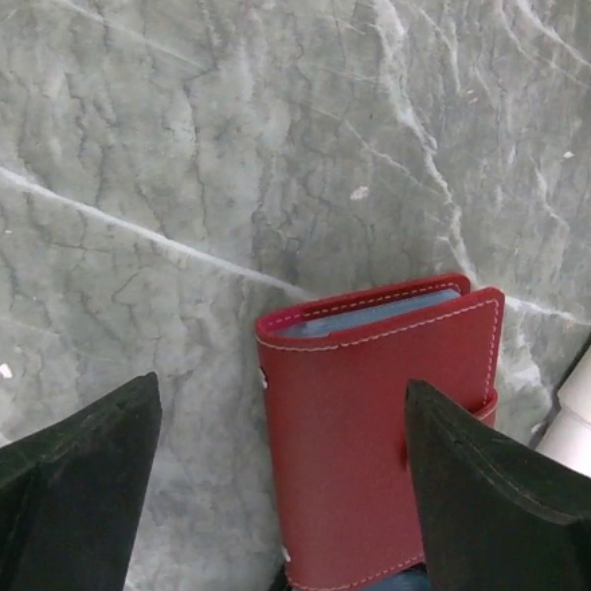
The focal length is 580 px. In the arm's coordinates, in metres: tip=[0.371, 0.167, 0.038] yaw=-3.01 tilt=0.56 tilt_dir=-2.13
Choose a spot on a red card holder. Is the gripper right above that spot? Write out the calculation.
Red card holder: at (335, 378)
Going straight down, the gripper lands at: (257, 359)
Gap right in the picture ~ 0.020 m
Gap up in the picture ~ -0.005 m
Picture right, in the arm's axes = (cos(yaw), sin(yaw)) = (cos(-3.01), sin(-3.01)) = (-0.991, -0.131)
Picture up, in the arm's axes = (-sin(yaw), cos(yaw)) = (0.131, -0.991)
Move = gap right * picture right + gap up * picture up = 0.020 * (-0.991, -0.131) + (-0.005) * (0.131, -0.991) = (-0.020, 0.002) m
Target = tip + move = (0.371, 0.167) + (-0.020, 0.002) = (0.351, 0.169) m
Length of the move = sqrt((-0.020)**2 + 0.002**2) = 0.02010 m
Lined up (within 0.02 m)? 0.02010 >= 0.02, so no
